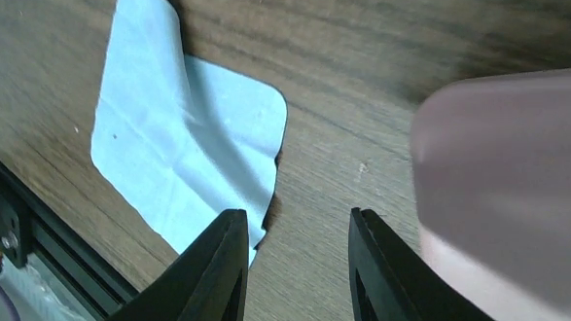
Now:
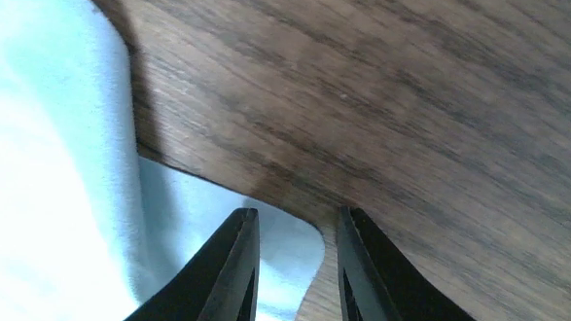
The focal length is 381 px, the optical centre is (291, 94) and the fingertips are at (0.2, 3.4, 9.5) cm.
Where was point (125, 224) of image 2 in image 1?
[179, 90]
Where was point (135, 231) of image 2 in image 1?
[184, 94]
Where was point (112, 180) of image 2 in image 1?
[175, 68]
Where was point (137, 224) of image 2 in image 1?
[185, 90]
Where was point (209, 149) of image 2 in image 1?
[214, 48]
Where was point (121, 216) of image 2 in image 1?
[180, 85]
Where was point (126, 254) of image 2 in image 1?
[180, 105]
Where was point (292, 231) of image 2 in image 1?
[259, 90]
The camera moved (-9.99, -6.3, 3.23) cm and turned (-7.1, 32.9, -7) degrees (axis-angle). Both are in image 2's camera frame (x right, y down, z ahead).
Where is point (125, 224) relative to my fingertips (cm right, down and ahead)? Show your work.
Match in image 1: (179, 90)
Lens distortion: small
With the camera's turn undone = (179, 90) rotated by (7.1, -32.9, 7) degrees = (-150, -11)
Disparity in x = -150 - 125 = -275 px
Pixels from centre = -150 - 291 = -441 px
Depth = (focal length * move right - pixels from centre * move ahead) / disparity = (381 * (-9.99) - (-441) * 3.23) / (-275) = (-3806.19 - (-1424.43)) / (-275) = -2381.76 / (-275) = 8.7 cm
Right of the camera = (x - centre x) * depth / focal length = (125 - 291) * 8.7 / 381 = -3.8 cm
Down from the camera = (y - centre y) * depth / focal length = (224 - 94) * 8.7 / 381 = 3.0 cm
Offset = (right, down, depth) - fingertips = (-3.8, 3.0, 8.7) - (0.2, 3.4, 9.5) = (-4.0, -0.4, -0.8) cm
Is that point where the fingertips would close? maybe
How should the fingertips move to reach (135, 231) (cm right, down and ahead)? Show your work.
Match in image 1: (184, 94)
Lens distortion: small
With the camera's turn undone = (184, 94) rotated by (7.1, -32.9, 7) degrees = (-139, -3)
Disparity in x = -139 - 135 = -274 px
Pixels from centre = -139 - 291 = -430 px
Depth = (focal length * move right - pixels from centre * move ahead) / disparity = (381 * (-9.99) - (-430) * 3.23) / (-274) = (-3806.19 - (-1388.9)) / (-274) = -2417.29 / (-274) = 8.8 cm
Right of the camera = (x - centre x) * depth / focal length = (135 - 291) * 8.8 / 381 = -3.6 cm
Down from the camera = (y - centre y) * depth / focal length = (231 - 94) * 8.8 / 381 = 3.2 cm
Offset = (right, down, depth) - fingertips = (-3.6, 3.2, 8.8) - (0.2, 3.4, 9.5) = (-3.8, -0.2, -0.7) cm
Is that point where the fingertips would close? maybe
